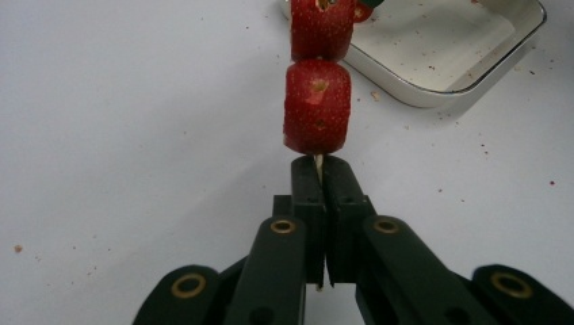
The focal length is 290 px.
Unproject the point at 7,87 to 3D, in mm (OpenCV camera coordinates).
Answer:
(-153, -41, 159)

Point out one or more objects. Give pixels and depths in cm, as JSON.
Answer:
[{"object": "skewer", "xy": [318, 163], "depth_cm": 9.1}]

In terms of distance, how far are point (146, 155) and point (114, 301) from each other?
65 millimetres

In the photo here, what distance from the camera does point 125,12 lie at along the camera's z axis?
19.9cm

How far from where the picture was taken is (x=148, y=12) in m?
0.20

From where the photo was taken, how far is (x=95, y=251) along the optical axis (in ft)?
0.39

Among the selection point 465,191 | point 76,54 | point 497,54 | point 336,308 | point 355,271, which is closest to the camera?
point 355,271

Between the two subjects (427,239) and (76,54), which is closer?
(427,239)

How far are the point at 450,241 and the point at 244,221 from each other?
0.09 metres

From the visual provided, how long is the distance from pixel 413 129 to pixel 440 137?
0.01m

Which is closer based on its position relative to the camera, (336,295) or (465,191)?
(336,295)

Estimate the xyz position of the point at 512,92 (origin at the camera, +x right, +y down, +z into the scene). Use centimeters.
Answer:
(14.2, -4.4, 18.4)

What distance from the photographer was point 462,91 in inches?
6.02

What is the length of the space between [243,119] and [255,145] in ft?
0.06

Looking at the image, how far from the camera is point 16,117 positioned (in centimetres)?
15.0

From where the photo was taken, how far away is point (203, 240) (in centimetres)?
12.4

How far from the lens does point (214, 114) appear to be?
15.9 centimetres

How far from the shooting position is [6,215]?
123 millimetres
